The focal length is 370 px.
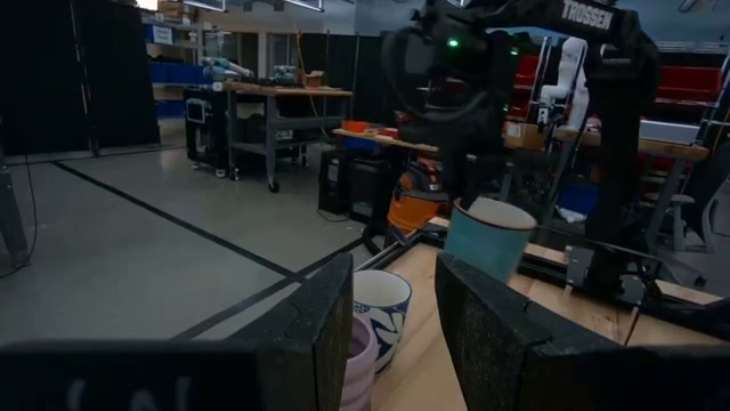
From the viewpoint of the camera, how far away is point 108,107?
4.222m

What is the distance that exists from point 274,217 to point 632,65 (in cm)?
293.5

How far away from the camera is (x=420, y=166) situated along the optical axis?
294.4 cm

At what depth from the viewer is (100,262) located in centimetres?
220.2

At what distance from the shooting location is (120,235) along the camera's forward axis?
2.543 meters

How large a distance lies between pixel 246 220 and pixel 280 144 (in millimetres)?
1266

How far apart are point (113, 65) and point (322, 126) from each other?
246.2 cm

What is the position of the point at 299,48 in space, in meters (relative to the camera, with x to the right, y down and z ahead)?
(-0.886, -2.086, 4.793)

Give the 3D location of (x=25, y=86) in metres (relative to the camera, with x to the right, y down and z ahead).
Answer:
(-3.393, -1.215, 3.630)

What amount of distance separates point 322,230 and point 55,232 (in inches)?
71.93

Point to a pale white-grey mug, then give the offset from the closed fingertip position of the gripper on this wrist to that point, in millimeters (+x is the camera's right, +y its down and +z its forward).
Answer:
[391, 292], offset (18, 79, 320)

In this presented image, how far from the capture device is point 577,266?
0.712 metres

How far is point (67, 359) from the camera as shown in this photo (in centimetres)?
3.5

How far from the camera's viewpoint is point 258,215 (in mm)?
3193

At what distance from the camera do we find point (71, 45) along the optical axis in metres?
3.818

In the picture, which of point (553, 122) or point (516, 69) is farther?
point (553, 122)

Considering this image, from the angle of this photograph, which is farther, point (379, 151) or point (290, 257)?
point (379, 151)

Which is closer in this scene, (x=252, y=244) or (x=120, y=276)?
(x=120, y=276)
